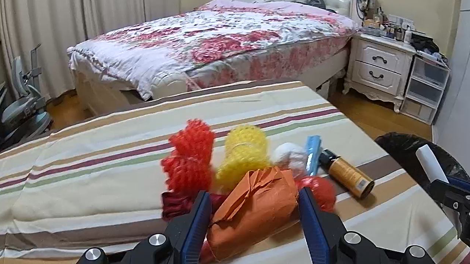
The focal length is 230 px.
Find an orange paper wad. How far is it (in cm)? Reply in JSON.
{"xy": [262, 203], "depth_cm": 10.6}
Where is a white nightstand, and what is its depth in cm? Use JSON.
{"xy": [379, 65], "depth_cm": 154.9}
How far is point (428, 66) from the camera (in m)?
1.330
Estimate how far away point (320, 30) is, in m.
1.199
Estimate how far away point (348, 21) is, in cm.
145.2
